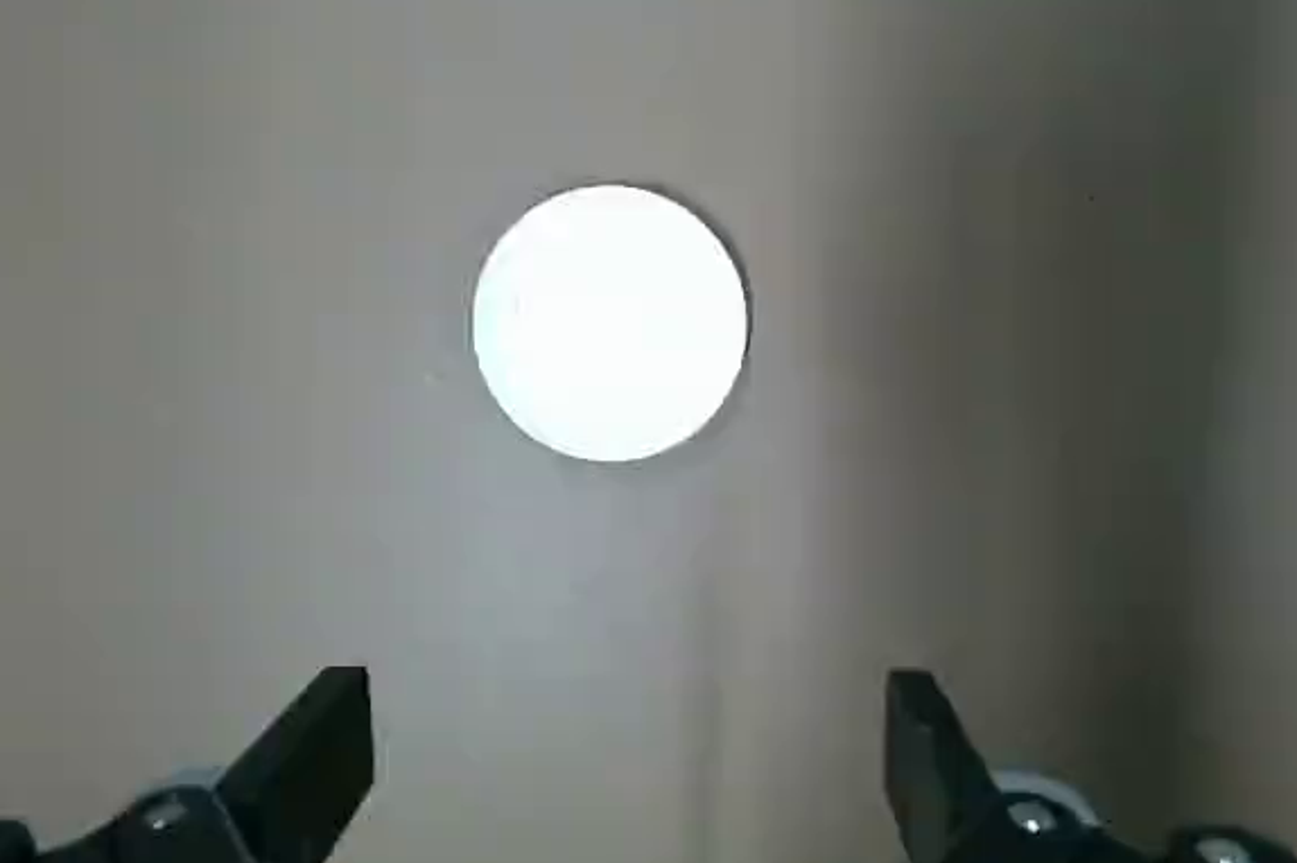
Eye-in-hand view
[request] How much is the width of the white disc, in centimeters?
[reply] 18.8 cm
